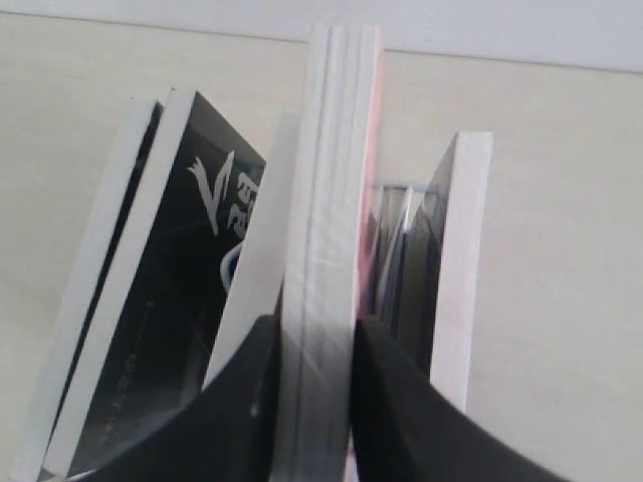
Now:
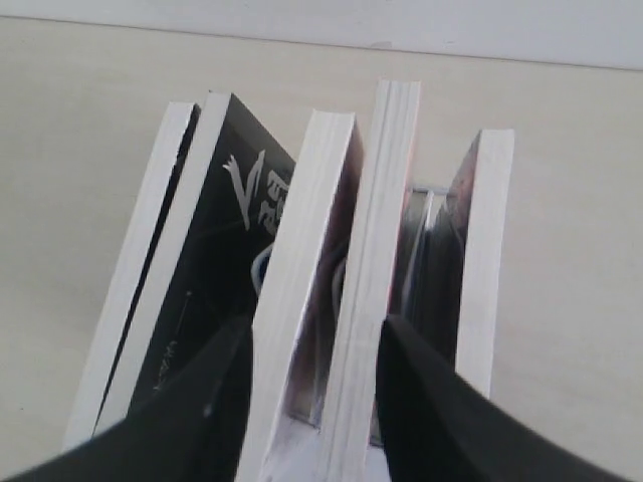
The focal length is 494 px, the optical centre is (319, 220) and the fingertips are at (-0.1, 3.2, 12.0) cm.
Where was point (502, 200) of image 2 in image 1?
[480, 205]
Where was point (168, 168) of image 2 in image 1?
[126, 171]
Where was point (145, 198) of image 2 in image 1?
[101, 203]
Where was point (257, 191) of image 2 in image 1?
[226, 194]
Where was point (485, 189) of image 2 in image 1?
[462, 194]
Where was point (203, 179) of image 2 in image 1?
[165, 182]
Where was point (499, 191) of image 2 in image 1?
[476, 196]
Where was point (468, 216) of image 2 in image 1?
[444, 221]
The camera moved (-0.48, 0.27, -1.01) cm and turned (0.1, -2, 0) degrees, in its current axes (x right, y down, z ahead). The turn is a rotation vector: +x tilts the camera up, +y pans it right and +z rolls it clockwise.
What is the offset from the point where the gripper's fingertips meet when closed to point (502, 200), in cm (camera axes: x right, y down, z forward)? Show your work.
In image 1: (480, 205)
Lens distortion: small
Without the rotation = (480, 205) rotated by (-0.1, 2, 0) degrees = (499, 206)
Shift in y = 206 - 200 = 6 px, too small to triangulate
Depth by eye ≈ 17.3 cm
Right of the camera = (x - centre x) * depth / focal length = (502 - 319) * 17.3 / 494 = 6.4 cm
Down from the camera = (y - centre y) * depth / focal length = (200 - 220) * 17.3 / 494 = -0.7 cm
From the fingertips = (right, down, depth) - fingertips = (6.4, -0.7, 17.3) - (-0.1, 3.2, 12.0) = (6.5, -3.9, 5.3) cm
Is that point where the fingertips would close? no
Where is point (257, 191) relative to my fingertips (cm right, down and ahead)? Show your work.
In image 1: (226, 194)
Lens distortion: small
Without the rotation = (226, 194) rotated by (-0.1, 2, 0) degrees = (244, 195)
Shift in x = 244 - 257 = -13 px
Pixels from centre = 244 - 319 = -75 px
Depth = (focal length * move right - pixels from centre * move ahead) / shift = (494 * (-0.48) - (-75) * (-1.01)) / (-13) = (-237.12 - 75.75) / (-13) = -312.87 / (-13) = 24.1 cm
Right of the camera = (x - centre x) * depth / focal length = (257 - 319) * 24.1 / 494 = -3.0 cm
Down from the camera = (y - centre y) * depth / focal length = (191 - 220) * 24.1 / 494 = -1.4 cm
From the fingertips = (right, down, depth) - fingertips = (-3.0, -1.4, 24.1) - (-0.1, 3.2, 12.0) = (-2.9, -4.6, 12.1) cm
Is that point where the fingertips would close? no
